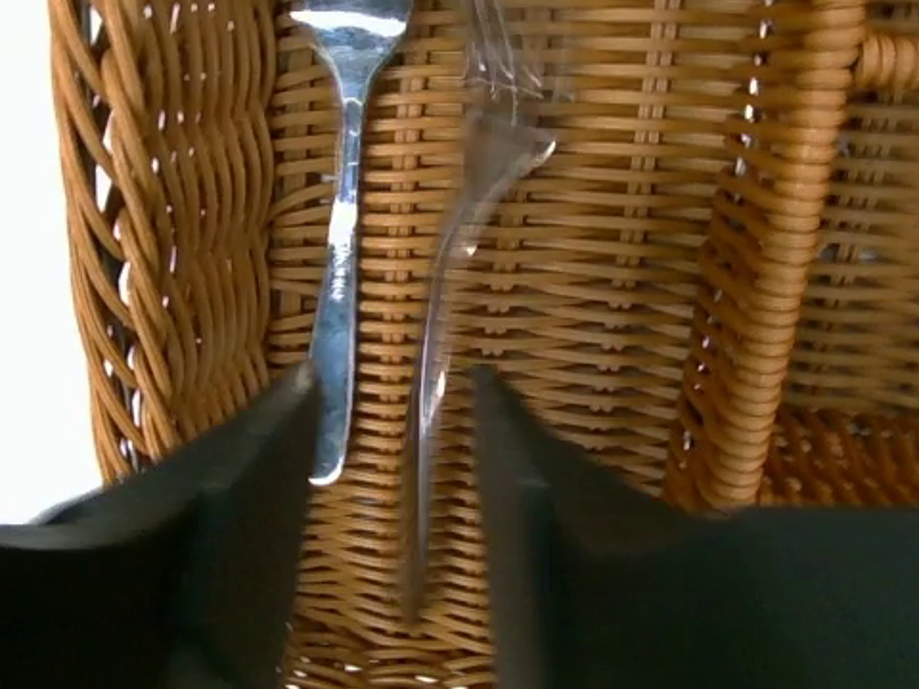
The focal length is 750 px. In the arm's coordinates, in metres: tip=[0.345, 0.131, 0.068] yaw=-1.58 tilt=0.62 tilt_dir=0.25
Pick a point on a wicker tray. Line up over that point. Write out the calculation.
Wicker tray: at (747, 288)
Going straight down, the gripper lands at: (432, 309)
Gap right in the image ~ 0.065 m
Gap up in the image ~ 0.021 m
Image right, in the arm's axes = (cos(yaw), sin(yaw)) = (cos(-1.58), sin(-1.58)) = (-0.009, -1.000)
Image up, in the arm's axes = (-sin(yaw), cos(yaw)) = (1.000, -0.009)
Move = gap right * image right + gap up * image up = 0.065 * (-0.009, -1.000) + 0.021 * (1.000, -0.009) = (0.020, -0.065) m
Goal = tip + move = (0.345, 0.131) + (0.020, -0.065) = (0.365, 0.066) m
Length of the move = sqrt(0.020**2 + (-0.065)**2) = 0.068 m
Lined up before the move (within 0.02 m)? 0.068 >= 0.02, so no
